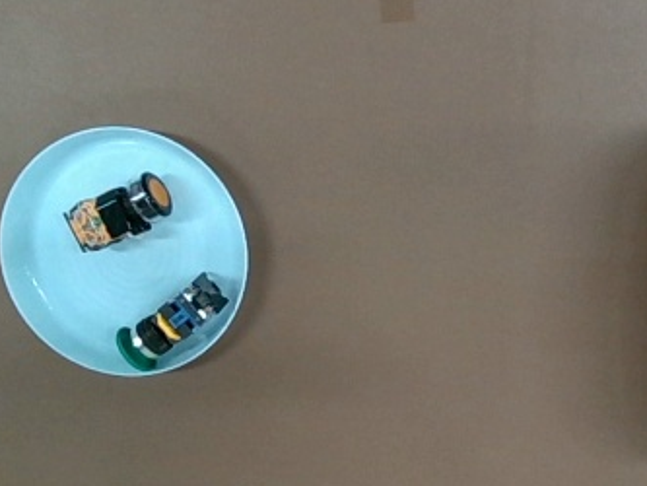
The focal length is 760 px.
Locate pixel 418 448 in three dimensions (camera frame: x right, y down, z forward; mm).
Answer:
(74, 158, 575)

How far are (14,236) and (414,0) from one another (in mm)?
341

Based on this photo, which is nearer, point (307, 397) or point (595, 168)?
point (595, 168)

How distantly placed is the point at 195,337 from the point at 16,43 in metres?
0.249

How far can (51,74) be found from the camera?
56.9 cm

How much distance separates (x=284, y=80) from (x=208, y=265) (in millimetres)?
147

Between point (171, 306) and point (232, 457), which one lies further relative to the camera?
point (232, 457)

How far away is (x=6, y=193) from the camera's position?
590mm

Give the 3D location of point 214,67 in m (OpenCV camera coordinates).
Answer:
(-0.077, -0.126, 0.551)

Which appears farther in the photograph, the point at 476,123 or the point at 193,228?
the point at 193,228

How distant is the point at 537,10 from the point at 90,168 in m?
0.343

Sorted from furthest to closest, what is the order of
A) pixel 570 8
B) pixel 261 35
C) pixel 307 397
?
pixel 307 397 > pixel 261 35 > pixel 570 8

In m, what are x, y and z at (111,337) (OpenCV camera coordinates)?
(-0.160, 0.072, 0.591)

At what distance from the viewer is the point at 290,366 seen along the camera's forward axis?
0.579 metres

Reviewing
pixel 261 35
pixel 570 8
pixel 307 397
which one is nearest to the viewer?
pixel 570 8

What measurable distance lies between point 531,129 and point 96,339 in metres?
0.361

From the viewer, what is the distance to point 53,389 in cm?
61.0

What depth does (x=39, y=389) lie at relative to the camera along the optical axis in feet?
2.005

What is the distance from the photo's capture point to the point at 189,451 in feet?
1.975

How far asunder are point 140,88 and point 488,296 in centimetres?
29.6

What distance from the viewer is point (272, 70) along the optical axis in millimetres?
545

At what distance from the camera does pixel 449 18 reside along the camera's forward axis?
0.521 meters

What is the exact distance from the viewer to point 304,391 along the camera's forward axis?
22.86 inches
